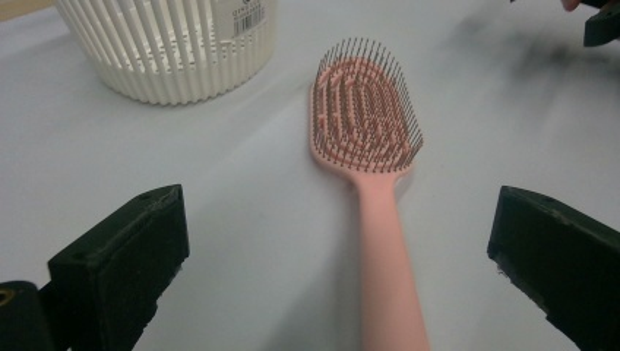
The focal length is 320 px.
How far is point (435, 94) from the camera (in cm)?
27.8
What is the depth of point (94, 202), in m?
0.182
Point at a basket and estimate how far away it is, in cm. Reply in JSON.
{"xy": [173, 50], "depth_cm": 19.5}
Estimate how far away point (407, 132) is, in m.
0.235
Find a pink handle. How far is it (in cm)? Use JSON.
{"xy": [392, 322], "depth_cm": 13.3}
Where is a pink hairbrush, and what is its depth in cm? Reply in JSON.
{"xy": [364, 130], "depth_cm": 22.0}
